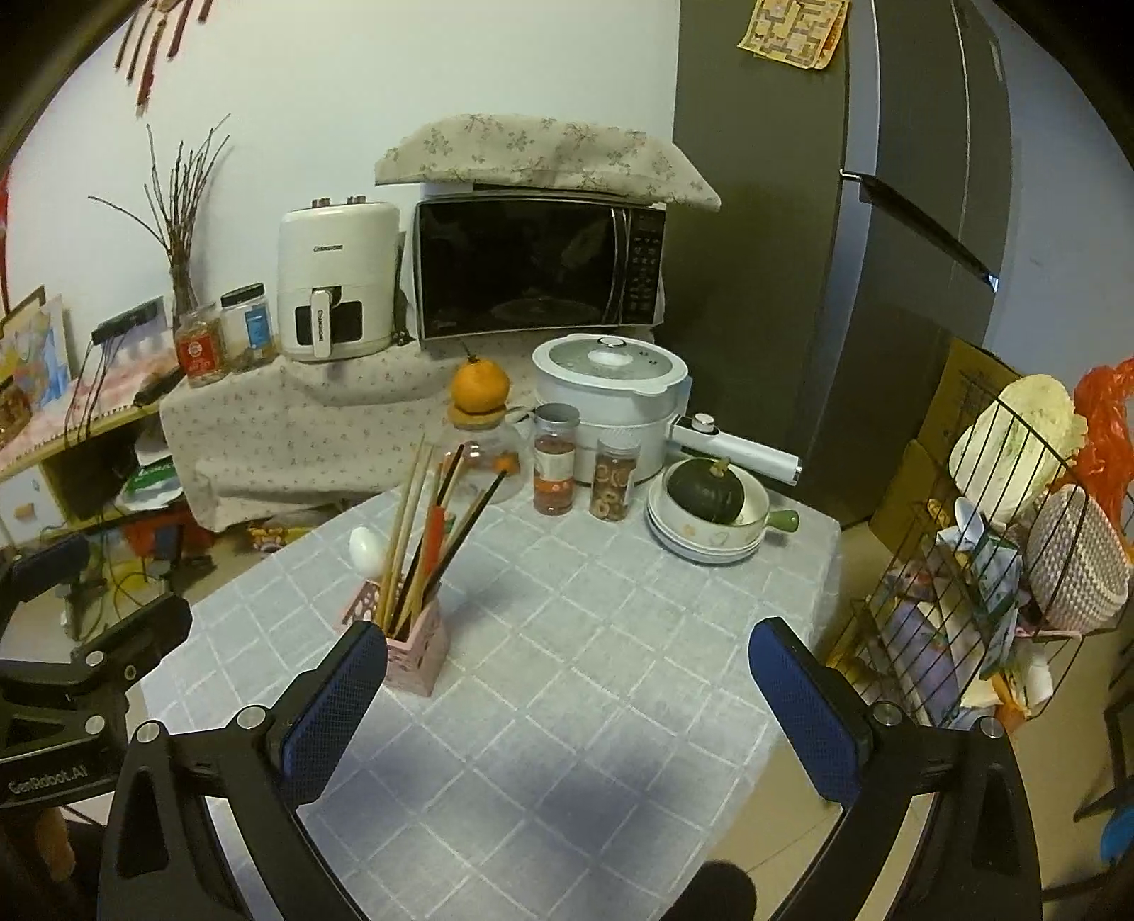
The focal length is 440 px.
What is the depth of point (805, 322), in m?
0.651
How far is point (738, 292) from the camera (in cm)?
79.0
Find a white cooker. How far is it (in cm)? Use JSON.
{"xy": [628, 388], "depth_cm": 54.8}
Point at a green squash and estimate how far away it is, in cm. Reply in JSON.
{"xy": [702, 484], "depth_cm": 52.0}
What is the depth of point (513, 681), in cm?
40.6
